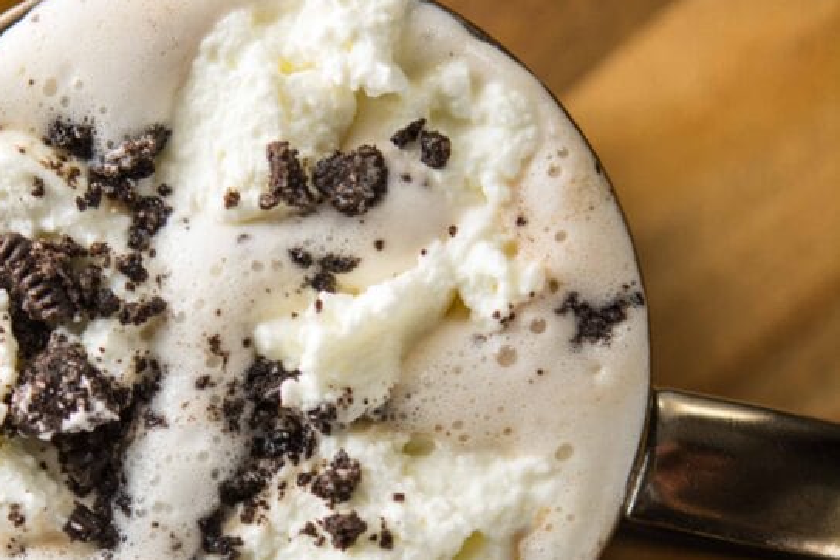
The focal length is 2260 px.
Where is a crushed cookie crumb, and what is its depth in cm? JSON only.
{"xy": [62, 393], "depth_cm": 23.0}
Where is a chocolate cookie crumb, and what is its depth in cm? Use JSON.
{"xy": [34, 274], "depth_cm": 23.0}
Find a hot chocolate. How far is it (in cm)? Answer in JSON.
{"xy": [234, 361], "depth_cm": 23.4}
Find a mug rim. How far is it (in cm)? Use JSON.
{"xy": [636, 460], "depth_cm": 23.8}
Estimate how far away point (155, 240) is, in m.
0.23
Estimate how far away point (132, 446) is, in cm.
23.5
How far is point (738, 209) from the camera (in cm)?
29.2
